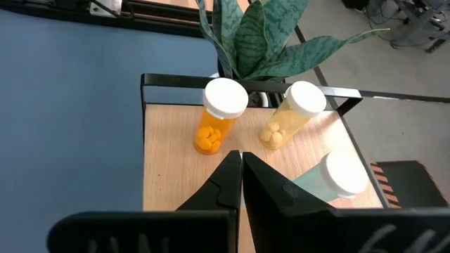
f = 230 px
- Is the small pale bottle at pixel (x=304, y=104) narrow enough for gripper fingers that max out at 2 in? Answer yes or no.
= Yes.
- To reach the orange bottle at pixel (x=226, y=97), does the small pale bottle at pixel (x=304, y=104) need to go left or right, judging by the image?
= left
